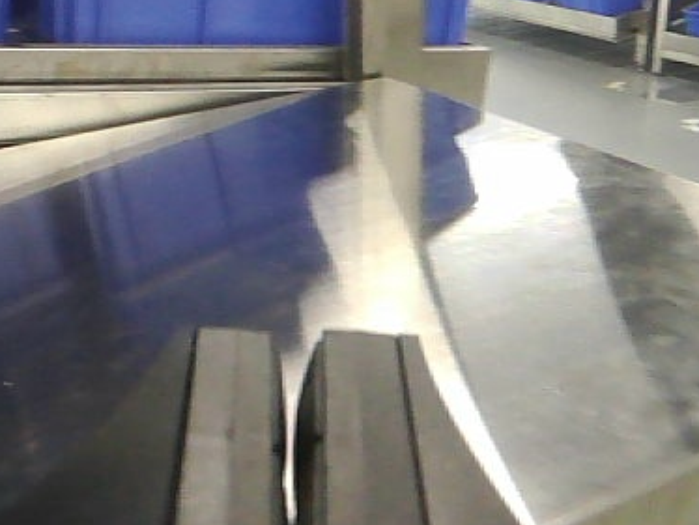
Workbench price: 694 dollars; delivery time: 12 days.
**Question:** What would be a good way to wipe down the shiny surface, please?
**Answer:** Wipe it gently with a soft, damp cloth and then dry it to avoid scratches and streaks.

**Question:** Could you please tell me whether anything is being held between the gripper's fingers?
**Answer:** No, nothing is held.

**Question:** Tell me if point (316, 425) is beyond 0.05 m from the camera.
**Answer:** Yes

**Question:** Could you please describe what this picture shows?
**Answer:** A dark two-fingered gripper is held over a shiny, reflective metal surface, with blue containers on metal racks and a grey floor in the background.

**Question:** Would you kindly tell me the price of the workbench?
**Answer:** 694 dollars

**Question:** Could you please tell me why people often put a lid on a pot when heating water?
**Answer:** A lid keeps the heat and steam in, so the water boils sooner and uses less energy.

